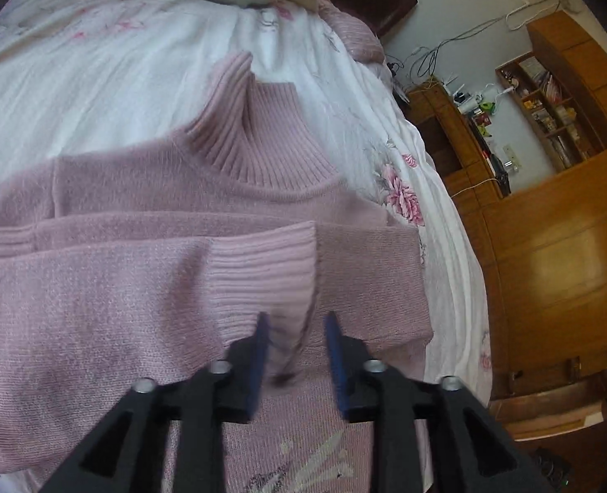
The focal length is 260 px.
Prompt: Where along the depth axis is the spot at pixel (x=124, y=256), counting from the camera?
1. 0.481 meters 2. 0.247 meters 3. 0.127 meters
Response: 3

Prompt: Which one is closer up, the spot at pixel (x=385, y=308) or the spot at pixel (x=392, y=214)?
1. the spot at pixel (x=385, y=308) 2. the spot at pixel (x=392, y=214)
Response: 1

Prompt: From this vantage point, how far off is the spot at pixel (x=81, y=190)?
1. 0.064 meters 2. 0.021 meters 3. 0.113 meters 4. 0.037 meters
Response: 3

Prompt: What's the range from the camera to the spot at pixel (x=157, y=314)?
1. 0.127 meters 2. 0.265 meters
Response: 1

